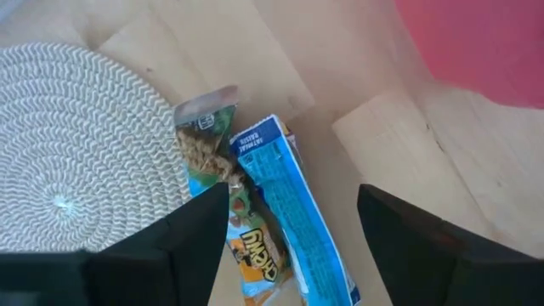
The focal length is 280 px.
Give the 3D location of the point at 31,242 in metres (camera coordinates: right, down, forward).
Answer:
(-0.179, 0.066, 0.204)

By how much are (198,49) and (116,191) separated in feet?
0.36

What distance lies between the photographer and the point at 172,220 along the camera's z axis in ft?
0.24

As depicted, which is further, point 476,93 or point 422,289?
point 476,93

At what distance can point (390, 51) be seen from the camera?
0.518 feet

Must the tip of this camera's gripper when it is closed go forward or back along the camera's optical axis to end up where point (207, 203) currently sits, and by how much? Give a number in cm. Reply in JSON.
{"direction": "back", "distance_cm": 2.5}

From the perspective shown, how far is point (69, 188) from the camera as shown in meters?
0.19

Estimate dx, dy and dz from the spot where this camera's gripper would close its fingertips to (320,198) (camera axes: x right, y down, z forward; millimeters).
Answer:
(22, 11, 71)

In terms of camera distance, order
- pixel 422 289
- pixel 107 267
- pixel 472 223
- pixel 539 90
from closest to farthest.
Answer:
pixel 107 267 < pixel 422 289 < pixel 539 90 < pixel 472 223

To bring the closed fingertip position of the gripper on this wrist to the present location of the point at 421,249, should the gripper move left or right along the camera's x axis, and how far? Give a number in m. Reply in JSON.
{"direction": "right", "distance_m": 0.029}

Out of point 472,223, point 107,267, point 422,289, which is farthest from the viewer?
point 472,223

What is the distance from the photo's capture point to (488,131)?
0.16 metres

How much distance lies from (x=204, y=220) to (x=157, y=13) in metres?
0.15

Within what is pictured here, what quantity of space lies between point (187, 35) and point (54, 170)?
130mm

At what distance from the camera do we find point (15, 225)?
0.20 metres

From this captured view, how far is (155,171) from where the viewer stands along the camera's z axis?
17.9cm

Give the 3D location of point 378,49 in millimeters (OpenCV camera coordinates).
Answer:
(63, -60, 158)

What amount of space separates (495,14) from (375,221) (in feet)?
0.45

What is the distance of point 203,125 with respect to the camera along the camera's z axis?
0.14 meters

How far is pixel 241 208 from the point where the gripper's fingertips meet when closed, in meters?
0.05

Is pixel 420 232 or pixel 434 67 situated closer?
pixel 420 232

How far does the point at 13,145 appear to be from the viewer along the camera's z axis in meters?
0.19

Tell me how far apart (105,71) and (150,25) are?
0.130 feet

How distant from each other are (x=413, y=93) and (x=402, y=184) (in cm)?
5.6

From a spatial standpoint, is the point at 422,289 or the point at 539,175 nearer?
the point at 422,289

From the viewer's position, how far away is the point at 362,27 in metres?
0.16

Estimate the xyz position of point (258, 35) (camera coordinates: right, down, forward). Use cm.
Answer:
(-0.7, -7.0, 16.3)
